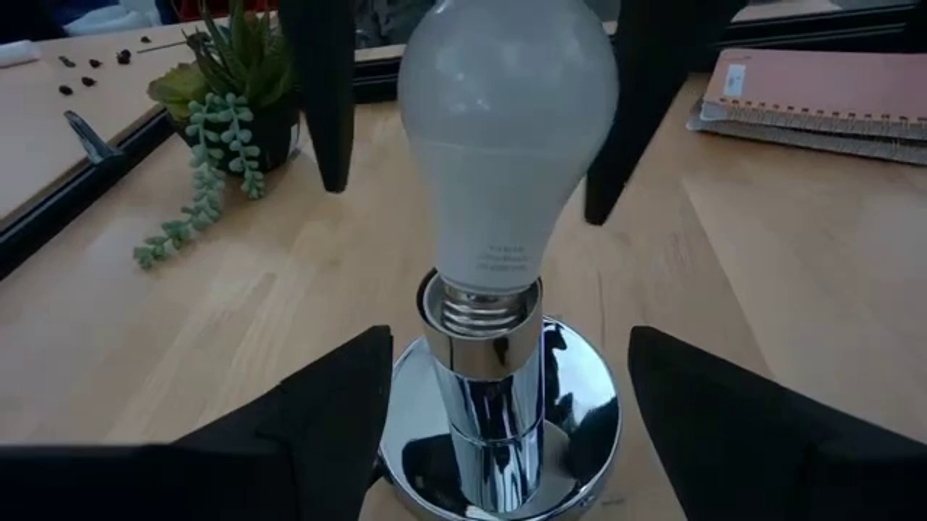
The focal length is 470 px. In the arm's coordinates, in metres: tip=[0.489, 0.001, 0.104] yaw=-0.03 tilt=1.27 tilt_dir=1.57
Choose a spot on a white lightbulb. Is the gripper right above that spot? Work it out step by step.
White lightbulb: at (523, 84)
Going straight down, the gripper lands at: (523, 503)
Error right in the image ≈ 0.006 m
Error up in the image ≈ 0.019 m
Image right, in the arm's axes = (cos(yaw), sin(yaw)) = (cos(-0.03), sin(-0.03)) = (1.000, -0.030)
Image up, in the arm's axes = (-sin(yaw), cos(yaw)) = (0.030, 1.000)
Move = error right · image right + error up · image up = 0.006 · (1.000, -0.030) + 0.019 · (0.030, 1.000) = (0.007, 0.019) m
Target = tip + move = (0.489, 0.001) + (0.007, 0.019) = (0.496, 0.020) m
Length of the move = √(0.007² + 0.019²) = 0.02025 m
Lined up (within 0.02 m)? 0.02025 ≥ 0.02, so no
